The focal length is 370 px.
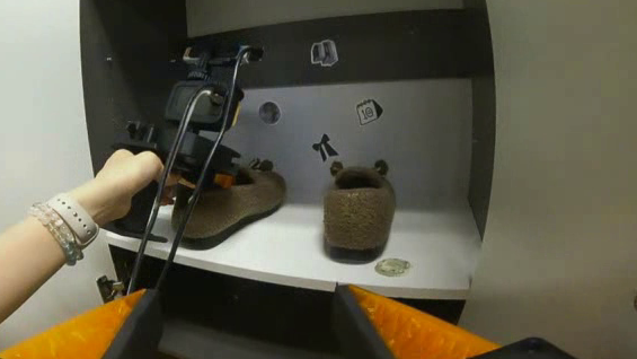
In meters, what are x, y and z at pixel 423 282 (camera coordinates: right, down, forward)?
(0.107, 0.117, 0.335)

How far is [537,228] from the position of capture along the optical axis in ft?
0.57

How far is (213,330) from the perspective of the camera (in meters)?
0.49

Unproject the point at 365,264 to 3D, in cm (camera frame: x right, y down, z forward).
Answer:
(5.5, 10.6, 38.4)

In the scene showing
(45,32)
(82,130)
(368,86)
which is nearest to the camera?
(45,32)

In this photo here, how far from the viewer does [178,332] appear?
0.47 meters

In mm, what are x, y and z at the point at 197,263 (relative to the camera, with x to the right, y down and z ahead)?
(-136, 115, 394)

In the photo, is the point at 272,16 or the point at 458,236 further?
the point at 272,16

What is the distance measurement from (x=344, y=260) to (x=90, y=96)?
0.41 meters

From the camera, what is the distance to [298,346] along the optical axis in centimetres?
46.8

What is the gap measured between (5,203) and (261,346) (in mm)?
397

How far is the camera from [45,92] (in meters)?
0.33

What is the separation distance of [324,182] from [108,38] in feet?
1.45

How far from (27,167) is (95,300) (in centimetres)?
23.4

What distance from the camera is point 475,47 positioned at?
40.4cm

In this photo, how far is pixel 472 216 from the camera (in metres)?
0.48

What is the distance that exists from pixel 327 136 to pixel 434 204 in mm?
218

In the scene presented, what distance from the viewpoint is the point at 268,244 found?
0.44m

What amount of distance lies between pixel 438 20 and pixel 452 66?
82 mm

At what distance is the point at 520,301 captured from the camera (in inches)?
7.13

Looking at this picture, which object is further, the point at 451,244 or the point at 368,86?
the point at 368,86

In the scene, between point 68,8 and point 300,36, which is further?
point 300,36

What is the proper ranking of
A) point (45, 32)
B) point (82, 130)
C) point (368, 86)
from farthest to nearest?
point (368, 86)
point (82, 130)
point (45, 32)
